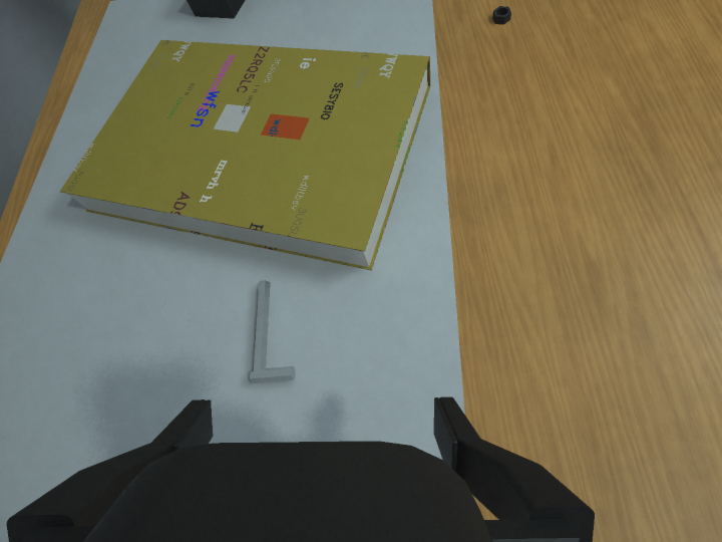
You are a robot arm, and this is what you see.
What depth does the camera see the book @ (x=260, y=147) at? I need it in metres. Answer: 0.31
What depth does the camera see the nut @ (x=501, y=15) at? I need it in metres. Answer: 0.35
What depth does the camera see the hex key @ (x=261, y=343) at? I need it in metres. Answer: 0.26
